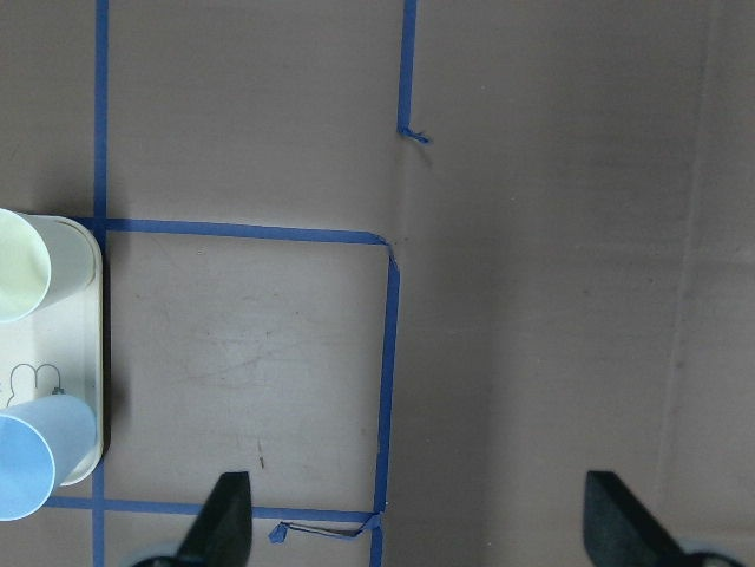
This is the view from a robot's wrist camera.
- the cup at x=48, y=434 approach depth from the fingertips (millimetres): 214
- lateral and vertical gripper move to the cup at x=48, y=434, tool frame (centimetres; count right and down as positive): -24.7, 7.1
